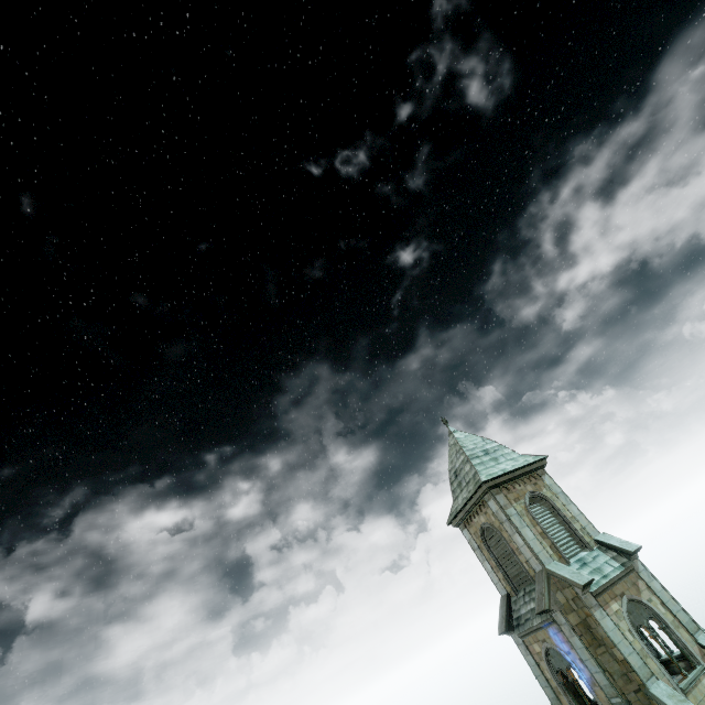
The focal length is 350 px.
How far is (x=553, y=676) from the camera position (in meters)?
17.7

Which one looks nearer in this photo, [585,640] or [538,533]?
[585,640]

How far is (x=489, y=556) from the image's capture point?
21.9 metres

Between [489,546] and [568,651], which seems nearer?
[568,651]

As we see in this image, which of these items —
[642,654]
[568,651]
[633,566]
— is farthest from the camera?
[633,566]

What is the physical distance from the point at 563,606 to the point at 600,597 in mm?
1793

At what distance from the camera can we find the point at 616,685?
15.1 m

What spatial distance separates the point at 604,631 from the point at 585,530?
541 centimetres

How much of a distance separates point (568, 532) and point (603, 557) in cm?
179

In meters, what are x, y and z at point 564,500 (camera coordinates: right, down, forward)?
(12.95, 9.05, 21.53)

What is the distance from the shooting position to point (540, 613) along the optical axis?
56.0 ft

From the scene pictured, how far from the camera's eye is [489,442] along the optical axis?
992 inches

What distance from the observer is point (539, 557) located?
18531mm

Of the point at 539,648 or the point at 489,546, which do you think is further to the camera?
the point at 489,546

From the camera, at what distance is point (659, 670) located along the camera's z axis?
15055 mm

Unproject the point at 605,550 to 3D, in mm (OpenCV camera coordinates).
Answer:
(13828, 10816, 19281)

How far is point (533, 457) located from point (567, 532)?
15.2 feet

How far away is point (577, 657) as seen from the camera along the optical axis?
16391 millimetres

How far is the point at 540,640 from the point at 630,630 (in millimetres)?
4302

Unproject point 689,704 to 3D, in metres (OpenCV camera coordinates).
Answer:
(13.16, 13.77, 13.79)

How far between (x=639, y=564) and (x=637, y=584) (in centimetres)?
122

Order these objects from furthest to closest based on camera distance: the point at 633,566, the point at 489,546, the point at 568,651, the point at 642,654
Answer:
the point at 489,546
the point at 633,566
the point at 568,651
the point at 642,654

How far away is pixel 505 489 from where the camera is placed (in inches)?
840
